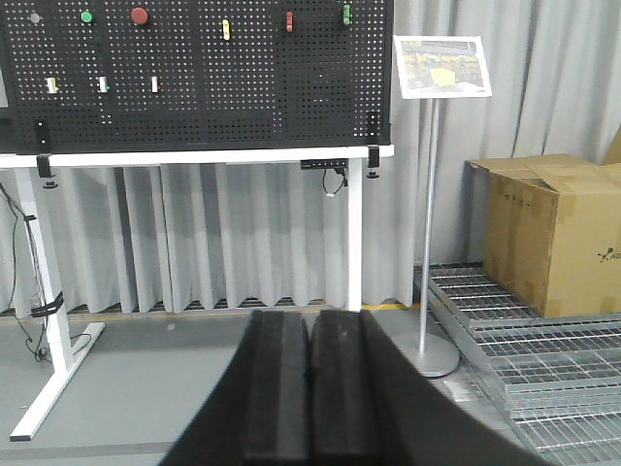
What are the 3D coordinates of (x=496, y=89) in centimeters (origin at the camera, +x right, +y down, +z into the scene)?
(80.8, -55.7, 210.9)

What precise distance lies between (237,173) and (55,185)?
0.816 m

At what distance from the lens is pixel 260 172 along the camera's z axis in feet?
6.570

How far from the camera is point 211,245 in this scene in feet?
6.954

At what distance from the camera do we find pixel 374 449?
0.241 feet

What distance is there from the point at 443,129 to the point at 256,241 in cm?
96.6

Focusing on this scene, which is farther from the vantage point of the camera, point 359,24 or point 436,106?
point 436,106

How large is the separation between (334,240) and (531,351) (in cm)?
88.2

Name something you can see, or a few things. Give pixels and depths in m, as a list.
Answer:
- grey round fitting (35, 16): 1.177 m
- green round fitting (86, 15): 1.175 m
- red round fitting (138, 15): 1.174 m
- white table (193, 154): 1.287 m
- upright pegboard (291, 86): 1.277 m

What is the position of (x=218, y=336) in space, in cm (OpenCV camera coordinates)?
(-38.0, 49.2, 199.2)

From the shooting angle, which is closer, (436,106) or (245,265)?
(436,106)

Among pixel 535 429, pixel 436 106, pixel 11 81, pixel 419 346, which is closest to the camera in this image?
pixel 11 81

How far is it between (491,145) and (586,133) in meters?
0.437

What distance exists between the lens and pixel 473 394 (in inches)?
61.86

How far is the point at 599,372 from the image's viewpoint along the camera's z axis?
1536 millimetres

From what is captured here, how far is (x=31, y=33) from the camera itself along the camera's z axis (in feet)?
3.896

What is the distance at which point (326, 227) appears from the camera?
6.904ft

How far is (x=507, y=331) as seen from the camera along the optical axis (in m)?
1.667
